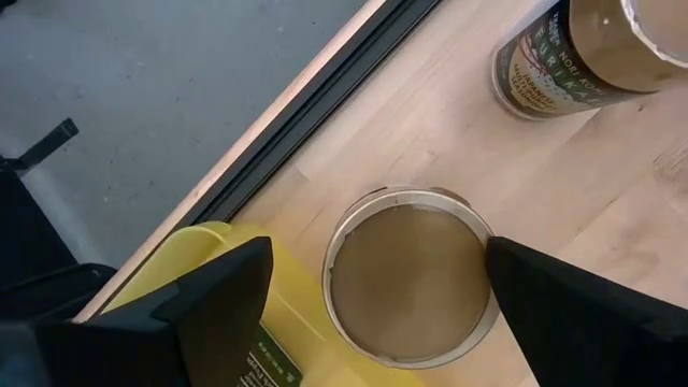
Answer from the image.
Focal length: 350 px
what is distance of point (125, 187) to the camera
That's 115 centimeters.

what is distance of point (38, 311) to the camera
That's 29 centimeters.

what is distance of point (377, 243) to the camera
That's 11 centimeters.

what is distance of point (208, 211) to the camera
That's 21 centimeters.

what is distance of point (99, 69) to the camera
That's 113 centimeters.

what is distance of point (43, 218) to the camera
That's 116 centimeters.

